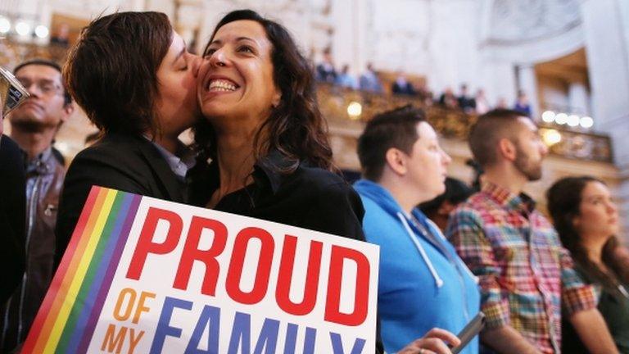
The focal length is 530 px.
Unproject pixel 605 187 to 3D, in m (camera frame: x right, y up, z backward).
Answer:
(1.64, -0.06, -3.00)

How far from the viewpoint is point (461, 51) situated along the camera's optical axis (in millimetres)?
15789

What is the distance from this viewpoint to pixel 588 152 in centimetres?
1184

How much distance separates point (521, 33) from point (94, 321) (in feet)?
56.3

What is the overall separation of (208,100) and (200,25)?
1241cm

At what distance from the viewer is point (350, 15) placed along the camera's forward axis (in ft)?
48.8

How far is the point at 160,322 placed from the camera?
33.7 inches

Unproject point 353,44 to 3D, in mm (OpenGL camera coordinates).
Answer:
(1073, 3647, -14695)

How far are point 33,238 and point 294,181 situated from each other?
4.60ft

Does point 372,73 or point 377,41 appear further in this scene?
point 377,41

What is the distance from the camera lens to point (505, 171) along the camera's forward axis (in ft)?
8.51

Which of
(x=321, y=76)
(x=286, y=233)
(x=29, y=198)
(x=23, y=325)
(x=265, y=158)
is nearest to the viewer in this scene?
(x=286, y=233)

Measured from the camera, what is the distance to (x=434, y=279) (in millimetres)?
1709

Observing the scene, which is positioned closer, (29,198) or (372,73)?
(29,198)

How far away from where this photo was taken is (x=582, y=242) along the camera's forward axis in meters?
2.91

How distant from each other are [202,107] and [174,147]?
17 cm

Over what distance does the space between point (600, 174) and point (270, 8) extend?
8.87 metres

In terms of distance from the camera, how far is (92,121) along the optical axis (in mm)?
1384

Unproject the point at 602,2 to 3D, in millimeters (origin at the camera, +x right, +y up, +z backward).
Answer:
(6591, 4003, -12203)

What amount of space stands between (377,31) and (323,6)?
1705 millimetres

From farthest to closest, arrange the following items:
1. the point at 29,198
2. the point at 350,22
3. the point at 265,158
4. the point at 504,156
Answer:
the point at 350,22 > the point at 504,156 > the point at 29,198 > the point at 265,158

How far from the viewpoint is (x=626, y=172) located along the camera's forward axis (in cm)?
1149
